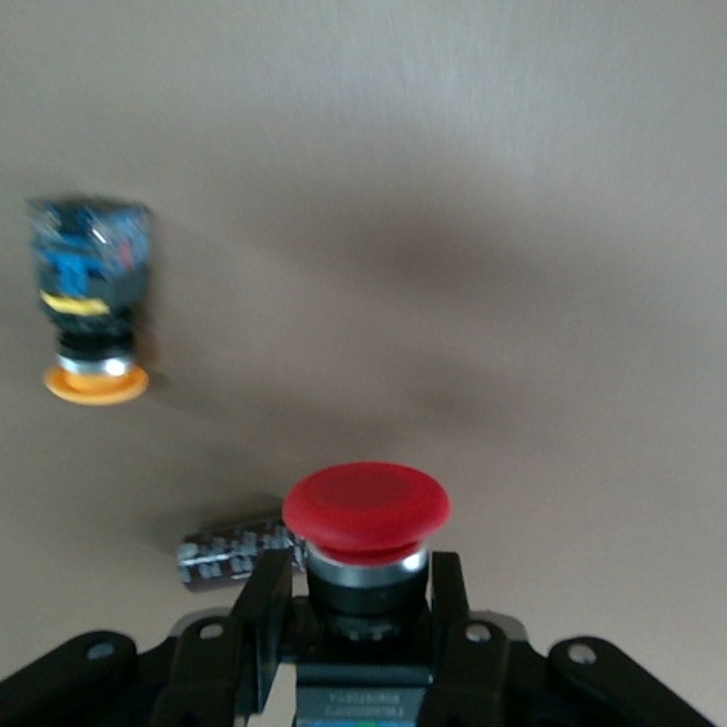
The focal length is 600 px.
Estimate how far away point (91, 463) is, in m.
0.295
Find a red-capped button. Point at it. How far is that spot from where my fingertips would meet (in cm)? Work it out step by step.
Where the fingertips would meet: pixel (364, 587), depth ≈ 16.4 cm
Red-capped button: pixel (366, 514), depth ≈ 13.4 cm
Ahead = object depth - fingertip depth = 13.4 - 16.4 = -3.0 cm
Right of the fingertips ≈ 0.3 cm
Down from the fingertips ≈ -2.8 cm
Straight-line distance = sqrt(ahead^2 + right^2 + down^2) = sqrt((-3.0)^2 + 0.3^2 + (-2.8)^2) = 4.1 cm
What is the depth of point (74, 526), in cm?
30.9
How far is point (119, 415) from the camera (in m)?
0.284
